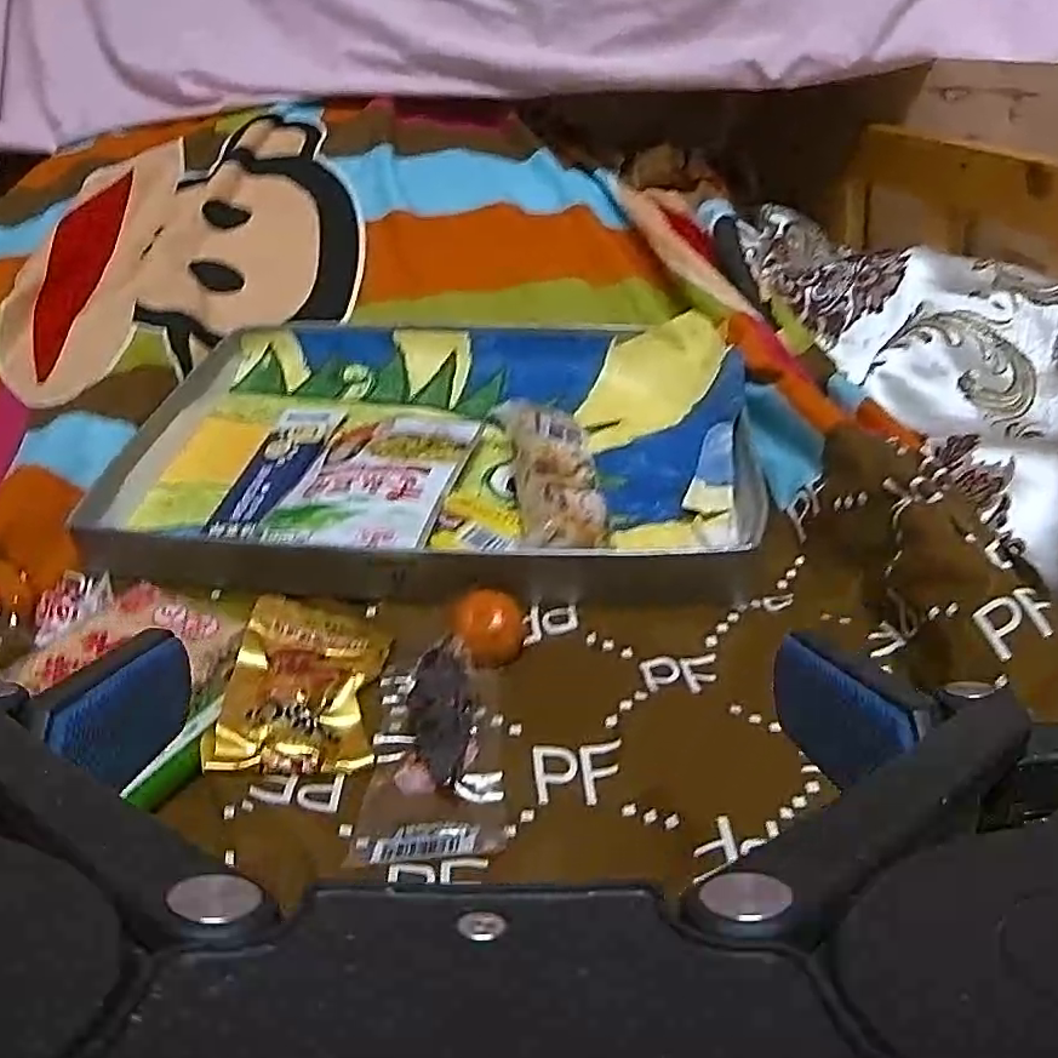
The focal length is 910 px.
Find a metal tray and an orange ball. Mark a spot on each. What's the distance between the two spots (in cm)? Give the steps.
Metal tray: at (400, 560), depth ≈ 41.0 cm
Orange ball: at (487, 621), depth ≈ 37.6 cm
Difference across the image ≈ 4.5 cm
Depth difference = 41.0 - 37.6 = 3.4 cm
Distance = sqrt(difference across the image^2 + depth difference^2) = sqrt(4.5^2 + 3.4^2) = 5.6 cm
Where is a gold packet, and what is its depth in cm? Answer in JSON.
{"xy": [297, 681], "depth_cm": 34.8}
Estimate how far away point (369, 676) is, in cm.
36.2
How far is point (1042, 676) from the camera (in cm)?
24.5
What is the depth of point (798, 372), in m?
0.51
